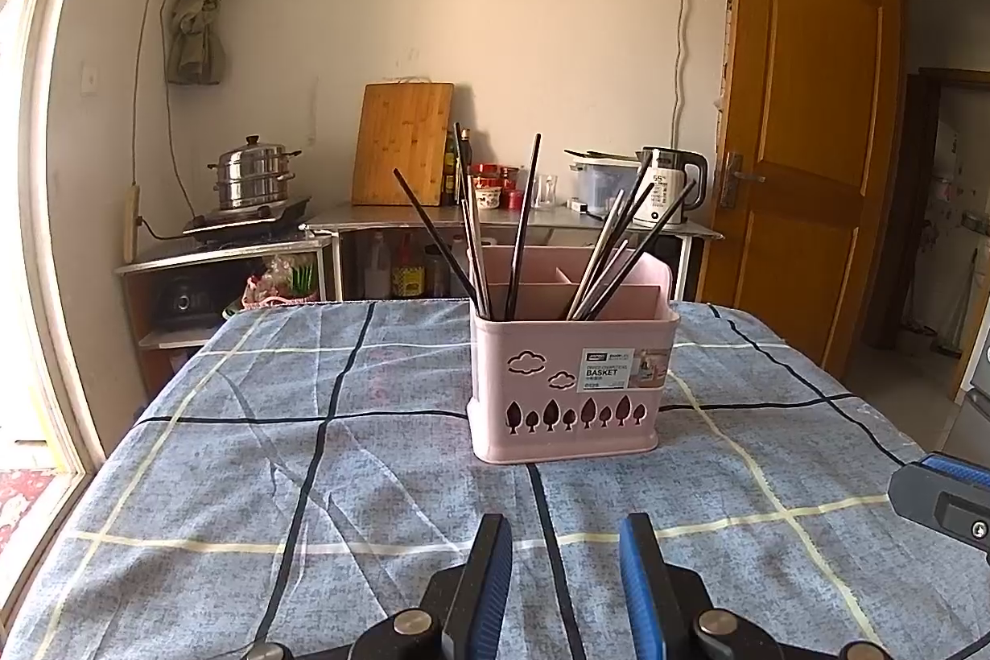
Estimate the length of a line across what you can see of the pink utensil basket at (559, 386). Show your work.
True size ≈ 14.3 cm
Edges: (471, 353), (668, 360)
Apparent size = sqrt((668 - 471)^2 + (360 - 353)^2) = 197 px
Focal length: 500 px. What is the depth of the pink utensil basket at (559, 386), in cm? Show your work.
Distance from the camera = focal length * true size / apparent size = 500 * 14.3 / 197 = 36.3 cm
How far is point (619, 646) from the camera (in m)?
0.230
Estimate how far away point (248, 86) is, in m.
1.200
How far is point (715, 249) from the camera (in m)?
1.522
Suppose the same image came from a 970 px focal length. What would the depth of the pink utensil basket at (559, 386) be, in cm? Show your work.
Distance from the camera = focal length * true size / apparent size = 970 * 14.3 / 197 = 70.4 cm
